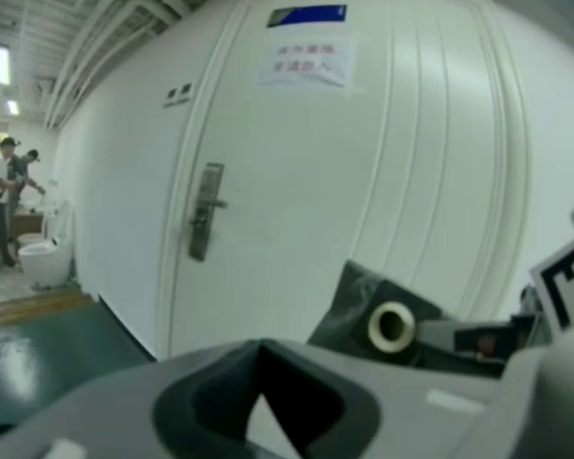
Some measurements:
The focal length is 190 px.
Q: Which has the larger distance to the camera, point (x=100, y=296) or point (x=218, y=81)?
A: Point (x=100, y=296).
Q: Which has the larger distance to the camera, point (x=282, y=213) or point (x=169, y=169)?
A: Point (x=169, y=169).
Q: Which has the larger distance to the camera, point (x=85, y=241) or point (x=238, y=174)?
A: Point (x=85, y=241).
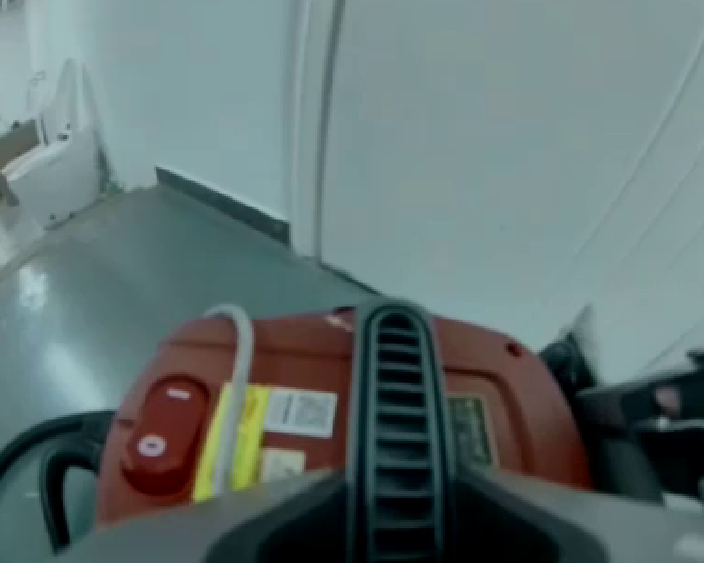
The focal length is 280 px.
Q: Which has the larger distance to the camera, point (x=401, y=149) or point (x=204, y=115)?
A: Point (x=204, y=115).
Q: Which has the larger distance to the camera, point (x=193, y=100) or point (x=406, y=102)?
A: Point (x=193, y=100).
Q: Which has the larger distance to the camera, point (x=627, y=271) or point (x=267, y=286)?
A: Point (x=267, y=286).
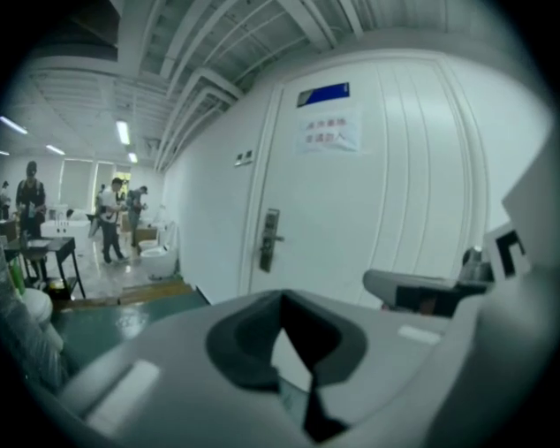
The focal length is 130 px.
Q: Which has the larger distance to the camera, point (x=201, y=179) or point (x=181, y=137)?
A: Point (x=181, y=137).
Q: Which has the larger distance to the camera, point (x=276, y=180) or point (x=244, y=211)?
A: Point (x=244, y=211).
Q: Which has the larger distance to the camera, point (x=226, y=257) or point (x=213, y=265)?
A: Point (x=213, y=265).
